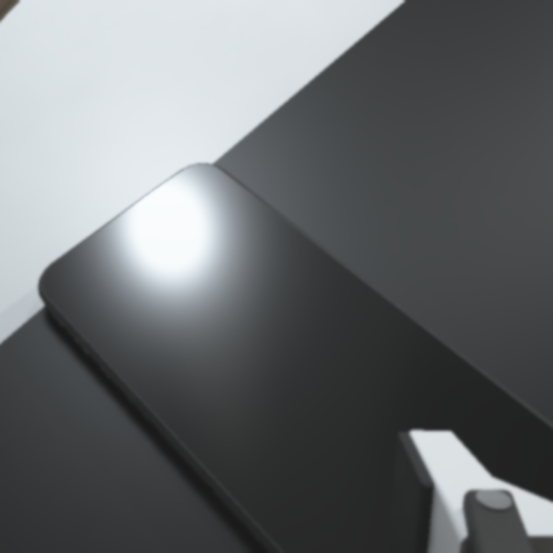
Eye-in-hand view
Alignment to the point at x=489, y=125, two components please: lateral and vertical. (in m) Shift 0.101 metres to the right and 0.055 metres up.
What distance is the phone from the robot's fingertips? (in m) Something like 0.071 metres.
how far do I still have to push forward to be even with the point at x=489, y=125
(in m) Roughly 0.140 metres ahead of the tips.
